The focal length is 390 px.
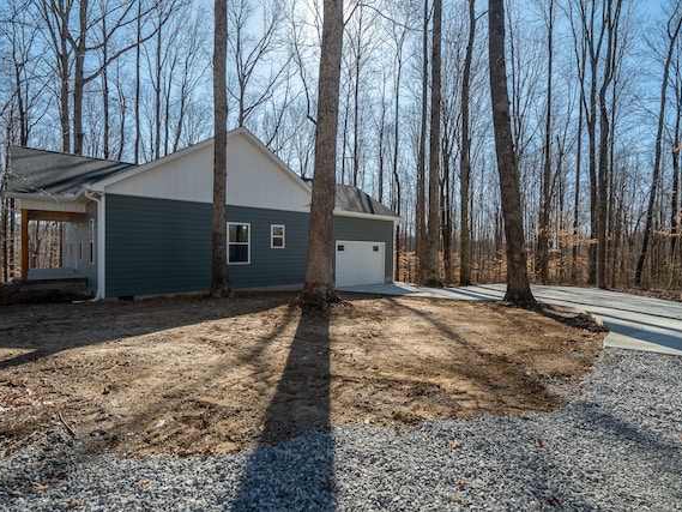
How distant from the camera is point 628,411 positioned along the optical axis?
3.05 meters

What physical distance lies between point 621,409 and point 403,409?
1720mm

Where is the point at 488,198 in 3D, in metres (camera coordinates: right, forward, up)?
(10.74, 28.70, 4.20)

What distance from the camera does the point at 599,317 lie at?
7.30 meters

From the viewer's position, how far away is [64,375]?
11.7ft

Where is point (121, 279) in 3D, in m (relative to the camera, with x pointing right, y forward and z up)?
(-5.15, 9.05, -0.56)

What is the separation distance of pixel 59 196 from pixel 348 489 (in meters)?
9.81

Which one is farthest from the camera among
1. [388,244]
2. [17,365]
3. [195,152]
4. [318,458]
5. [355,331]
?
[388,244]

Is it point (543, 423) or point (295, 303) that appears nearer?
point (543, 423)

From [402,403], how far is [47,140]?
24.0 metres

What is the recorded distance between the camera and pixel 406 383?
3.60 m

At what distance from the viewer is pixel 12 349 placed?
14.7 ft

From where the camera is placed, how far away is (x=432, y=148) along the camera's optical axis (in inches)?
515

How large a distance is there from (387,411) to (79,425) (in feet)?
7.06

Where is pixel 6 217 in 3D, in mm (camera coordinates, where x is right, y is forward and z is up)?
(-15185, 17435, 1740)

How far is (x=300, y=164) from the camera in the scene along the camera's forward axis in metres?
24.1

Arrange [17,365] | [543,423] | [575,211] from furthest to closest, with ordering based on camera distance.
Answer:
[575,211] > [17,365] > [543,423]

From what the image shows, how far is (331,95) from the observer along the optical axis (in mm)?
7611

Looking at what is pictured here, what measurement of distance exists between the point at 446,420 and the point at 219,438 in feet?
5.17

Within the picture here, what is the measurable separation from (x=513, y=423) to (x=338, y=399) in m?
1.31

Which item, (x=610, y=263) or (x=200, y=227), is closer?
(x=200, y=227)

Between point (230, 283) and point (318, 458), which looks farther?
point (230, 283)

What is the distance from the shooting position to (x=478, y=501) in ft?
6.29
